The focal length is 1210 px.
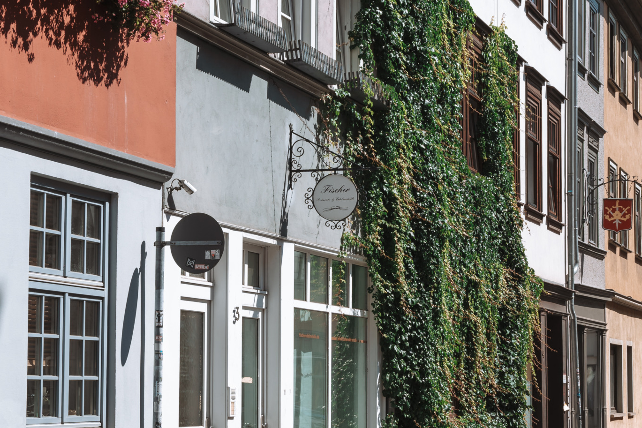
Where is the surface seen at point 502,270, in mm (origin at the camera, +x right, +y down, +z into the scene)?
(2496, 772, 16490)

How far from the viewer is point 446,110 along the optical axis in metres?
14.5

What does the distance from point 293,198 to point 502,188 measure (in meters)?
6.34

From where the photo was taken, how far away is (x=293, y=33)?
11.7m

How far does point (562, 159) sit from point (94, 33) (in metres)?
14.3

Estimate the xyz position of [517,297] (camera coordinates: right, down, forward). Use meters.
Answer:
(2.86, 1.22, 17.40)

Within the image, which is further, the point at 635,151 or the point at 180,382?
the point at 635,151

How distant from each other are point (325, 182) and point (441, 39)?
3675mm

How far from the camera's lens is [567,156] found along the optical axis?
71.5 feet

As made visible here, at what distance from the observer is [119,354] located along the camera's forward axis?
28.0ft

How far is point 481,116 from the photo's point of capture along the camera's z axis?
16.8 meters

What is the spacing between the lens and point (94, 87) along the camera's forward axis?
8441mm

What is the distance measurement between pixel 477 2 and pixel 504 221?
3.08 meters

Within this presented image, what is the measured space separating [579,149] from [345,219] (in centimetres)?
1252

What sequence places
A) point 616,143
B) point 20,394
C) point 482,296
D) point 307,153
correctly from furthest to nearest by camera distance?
point 616,143
point 482,296
point 307,153
point 20,394

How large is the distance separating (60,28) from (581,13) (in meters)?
17.2

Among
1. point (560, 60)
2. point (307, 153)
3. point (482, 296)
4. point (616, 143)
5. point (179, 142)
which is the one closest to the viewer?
point (179, 142)

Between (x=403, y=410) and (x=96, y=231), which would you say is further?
(x=403, y=410)

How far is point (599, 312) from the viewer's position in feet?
75.7

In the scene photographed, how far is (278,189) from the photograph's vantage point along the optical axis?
11.0 m

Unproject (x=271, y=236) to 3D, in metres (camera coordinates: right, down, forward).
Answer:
(-0.44, 0.20, 10.82)

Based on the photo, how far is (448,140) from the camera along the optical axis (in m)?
14.5

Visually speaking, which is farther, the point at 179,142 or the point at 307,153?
the point at 307,153
